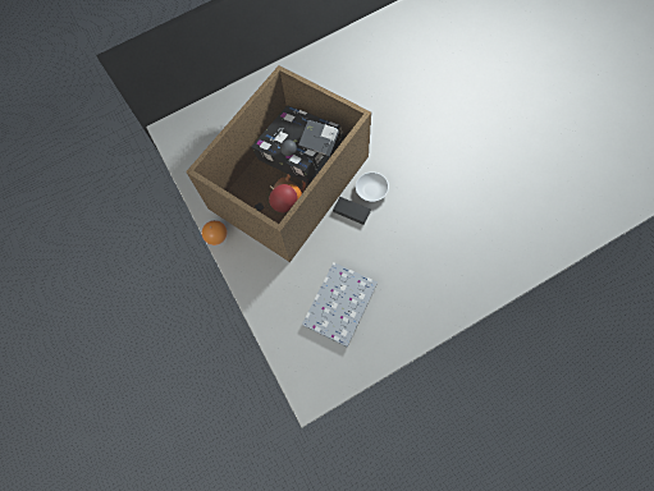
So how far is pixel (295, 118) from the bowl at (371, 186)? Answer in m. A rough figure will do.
0.3 m

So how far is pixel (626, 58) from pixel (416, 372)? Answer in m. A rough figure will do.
1.3 m

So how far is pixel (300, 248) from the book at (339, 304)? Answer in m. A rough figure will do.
0.2 m

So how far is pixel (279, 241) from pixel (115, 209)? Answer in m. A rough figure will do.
1.5 m

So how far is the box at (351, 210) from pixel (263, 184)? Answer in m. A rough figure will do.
0.3 m

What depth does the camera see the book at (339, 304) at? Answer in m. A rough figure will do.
1.3 m

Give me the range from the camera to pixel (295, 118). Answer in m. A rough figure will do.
1.4 m

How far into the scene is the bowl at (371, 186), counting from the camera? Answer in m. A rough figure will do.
1.4 m

